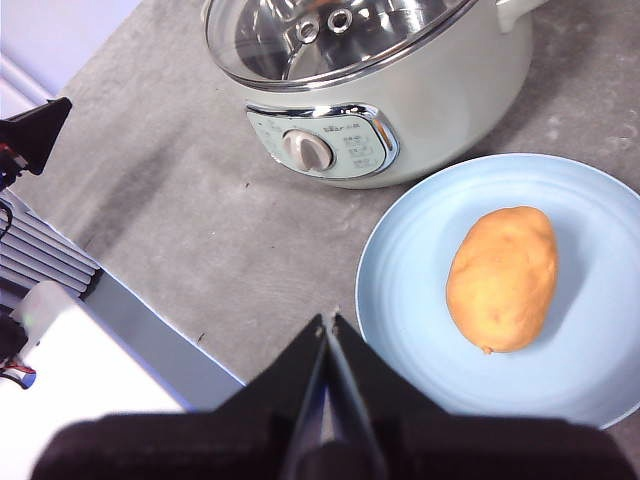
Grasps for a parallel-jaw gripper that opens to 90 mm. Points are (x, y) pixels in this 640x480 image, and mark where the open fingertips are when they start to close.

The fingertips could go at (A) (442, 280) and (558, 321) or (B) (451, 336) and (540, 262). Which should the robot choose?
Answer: A

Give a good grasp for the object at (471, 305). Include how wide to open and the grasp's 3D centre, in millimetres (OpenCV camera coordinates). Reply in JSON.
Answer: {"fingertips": [[441, 267], [572, 303]], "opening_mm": 81, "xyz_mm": [111, 29, 289]}

